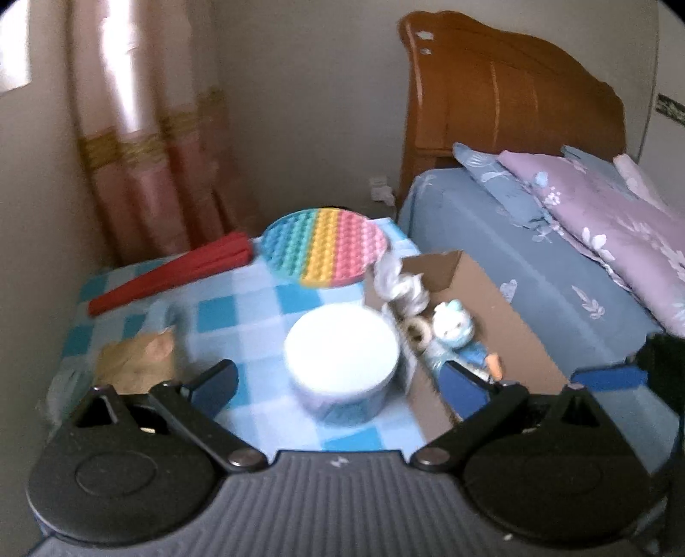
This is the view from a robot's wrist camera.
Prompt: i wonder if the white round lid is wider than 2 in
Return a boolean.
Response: true

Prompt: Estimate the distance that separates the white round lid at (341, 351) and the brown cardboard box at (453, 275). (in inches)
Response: around 8.3 in

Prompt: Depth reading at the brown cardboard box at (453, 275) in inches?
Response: around 15.5 in

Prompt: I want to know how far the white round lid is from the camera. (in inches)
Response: around 10.1 in

